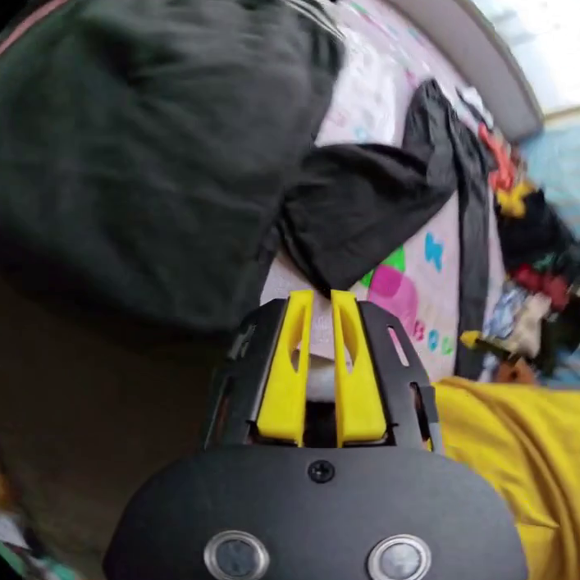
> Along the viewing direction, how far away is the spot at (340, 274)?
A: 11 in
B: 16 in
A: 11 in
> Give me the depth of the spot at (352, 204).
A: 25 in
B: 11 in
B: 11 in
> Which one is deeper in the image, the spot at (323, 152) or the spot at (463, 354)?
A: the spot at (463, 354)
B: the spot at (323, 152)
A: the spot at (463, 354)
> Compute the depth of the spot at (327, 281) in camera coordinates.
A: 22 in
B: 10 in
B: 10 in
